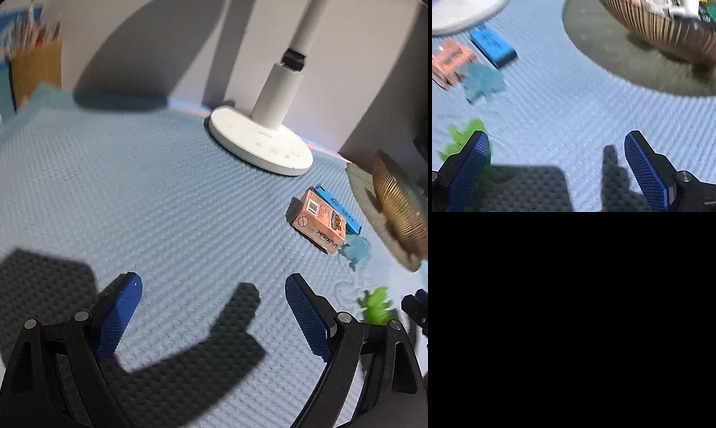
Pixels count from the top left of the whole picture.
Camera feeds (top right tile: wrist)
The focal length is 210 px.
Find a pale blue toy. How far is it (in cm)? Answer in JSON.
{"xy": [483, 84], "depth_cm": 18.1}
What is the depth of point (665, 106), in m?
0.154
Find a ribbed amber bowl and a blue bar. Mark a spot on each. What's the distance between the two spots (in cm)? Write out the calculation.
Ribbed amber bowl: at (671, 32), depth ≈ 12.4 cm
Blue bar: at (494, 43), depth ≈ 21.8 cm
Offset across the image ≈ 14.5 cm
Depth offset = 21.8 - 12.4 = 9.4 cm
Total distance = √(offset across the image² + depth offset²) = √(14.5² + 9.4²) = 17.3 cm
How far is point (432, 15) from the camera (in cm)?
29.6
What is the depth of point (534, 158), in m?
0.143
